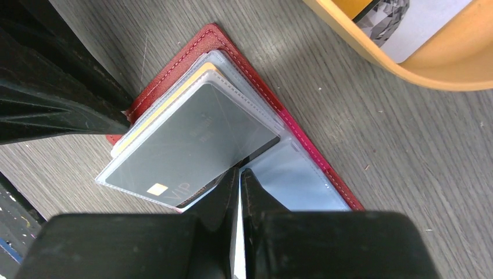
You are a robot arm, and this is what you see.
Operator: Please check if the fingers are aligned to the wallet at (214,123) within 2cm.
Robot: No
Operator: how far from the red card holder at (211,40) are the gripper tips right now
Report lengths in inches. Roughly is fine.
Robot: 3in
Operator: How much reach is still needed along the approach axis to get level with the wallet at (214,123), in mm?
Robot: 6mm
